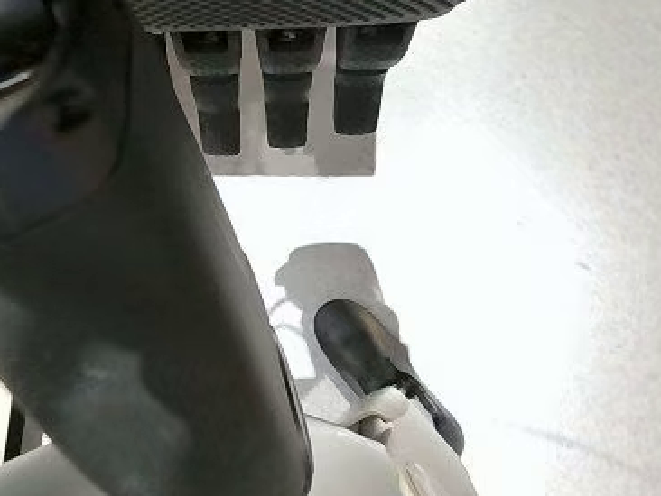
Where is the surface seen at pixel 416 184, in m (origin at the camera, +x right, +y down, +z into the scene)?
(0.099, -0.076, 0.672)

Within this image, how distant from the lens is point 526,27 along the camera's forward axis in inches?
26.44

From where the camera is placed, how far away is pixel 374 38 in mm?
137

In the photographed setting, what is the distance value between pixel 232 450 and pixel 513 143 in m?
0.640

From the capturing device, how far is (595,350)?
2.076ft

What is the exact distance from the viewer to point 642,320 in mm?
630

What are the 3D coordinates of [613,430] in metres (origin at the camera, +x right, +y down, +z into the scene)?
(0.286, 0.188, 0.625)

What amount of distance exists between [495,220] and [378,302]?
0.526 feet

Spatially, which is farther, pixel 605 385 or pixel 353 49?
pixel 605 385

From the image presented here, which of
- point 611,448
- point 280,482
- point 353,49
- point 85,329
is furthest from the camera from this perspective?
point 611,448

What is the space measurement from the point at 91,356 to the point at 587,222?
0.659 m

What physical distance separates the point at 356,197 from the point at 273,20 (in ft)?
1.978

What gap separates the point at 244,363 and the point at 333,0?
50 mm

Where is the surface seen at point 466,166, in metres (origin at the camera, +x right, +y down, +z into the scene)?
(0.155, -0.095, 0.666)

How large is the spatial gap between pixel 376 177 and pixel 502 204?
0.144m

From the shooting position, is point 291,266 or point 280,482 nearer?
point 280,482

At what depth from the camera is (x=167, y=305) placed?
60 mm

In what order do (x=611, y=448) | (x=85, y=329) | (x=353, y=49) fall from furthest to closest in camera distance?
(x=611, y=448) → (x=353, y=49) → (x=85, y=329)

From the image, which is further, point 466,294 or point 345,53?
point 466,294

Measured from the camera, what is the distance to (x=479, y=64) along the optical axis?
0.675 metres

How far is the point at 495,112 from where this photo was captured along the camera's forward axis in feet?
2.189

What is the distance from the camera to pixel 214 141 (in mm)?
169

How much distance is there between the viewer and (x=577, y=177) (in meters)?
0.650
